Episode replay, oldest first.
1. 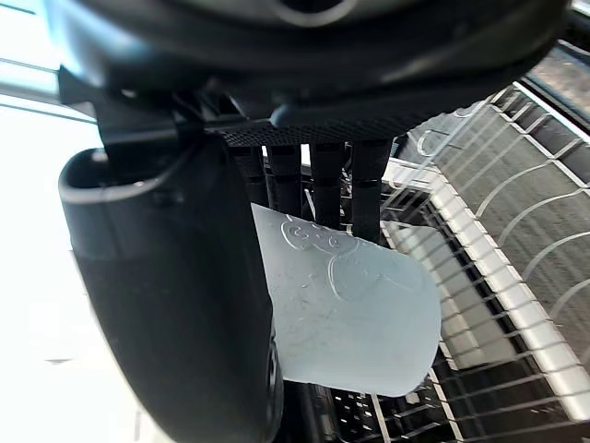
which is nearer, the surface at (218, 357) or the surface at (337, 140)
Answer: The surface at (218, 357)
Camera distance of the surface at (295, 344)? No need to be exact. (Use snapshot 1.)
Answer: 9 cm
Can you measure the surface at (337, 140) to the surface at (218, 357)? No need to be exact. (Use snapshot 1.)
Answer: 7 cm
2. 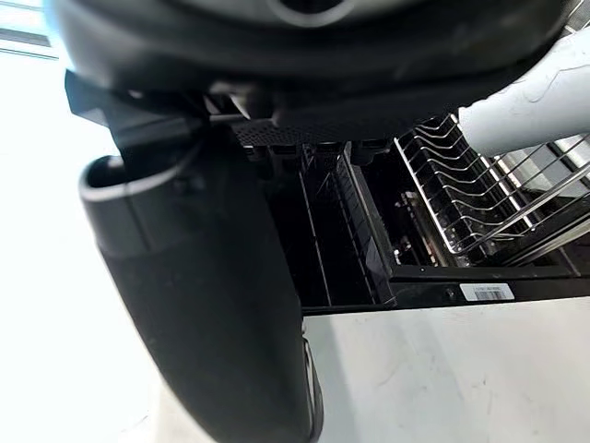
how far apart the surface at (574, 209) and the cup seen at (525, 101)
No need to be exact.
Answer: 11 cm
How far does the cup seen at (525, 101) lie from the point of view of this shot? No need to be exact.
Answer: 22 cm
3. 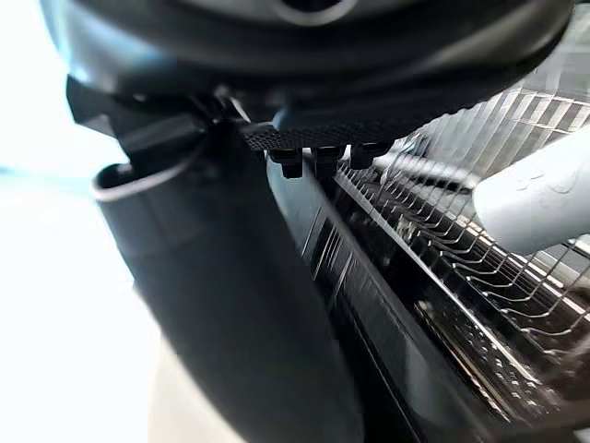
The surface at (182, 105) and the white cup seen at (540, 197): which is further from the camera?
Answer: The white cup seen at (540, 197)
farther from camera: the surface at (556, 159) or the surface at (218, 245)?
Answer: The surface at (556, 159)
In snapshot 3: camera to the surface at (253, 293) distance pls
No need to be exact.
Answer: 7 cm
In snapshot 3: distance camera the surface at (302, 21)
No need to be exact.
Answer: 4 cm
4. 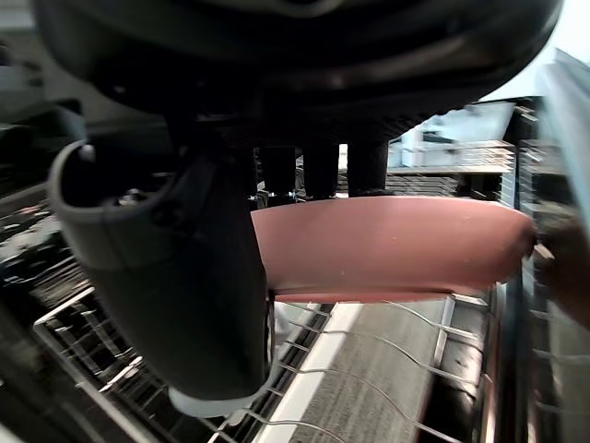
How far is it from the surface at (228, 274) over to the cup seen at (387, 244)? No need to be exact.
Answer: 6 cm
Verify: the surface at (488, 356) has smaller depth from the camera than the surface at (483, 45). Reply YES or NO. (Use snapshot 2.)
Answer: NO
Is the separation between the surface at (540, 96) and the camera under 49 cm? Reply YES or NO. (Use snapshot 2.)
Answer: YES
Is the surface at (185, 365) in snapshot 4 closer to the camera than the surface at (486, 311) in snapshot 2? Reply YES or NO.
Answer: YES
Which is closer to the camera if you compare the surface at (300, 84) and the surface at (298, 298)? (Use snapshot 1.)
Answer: The surface at (300, 84)
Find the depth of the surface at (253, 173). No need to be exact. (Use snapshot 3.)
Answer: 7 cm
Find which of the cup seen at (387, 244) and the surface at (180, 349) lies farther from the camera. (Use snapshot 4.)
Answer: The cup seen at (387, 244)
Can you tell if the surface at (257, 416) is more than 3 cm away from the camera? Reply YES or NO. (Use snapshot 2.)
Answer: YES
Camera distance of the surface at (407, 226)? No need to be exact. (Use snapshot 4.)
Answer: 9 cm
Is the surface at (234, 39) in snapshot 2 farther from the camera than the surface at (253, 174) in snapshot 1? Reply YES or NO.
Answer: NO
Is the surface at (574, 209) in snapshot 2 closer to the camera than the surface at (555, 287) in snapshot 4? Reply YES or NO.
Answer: NO
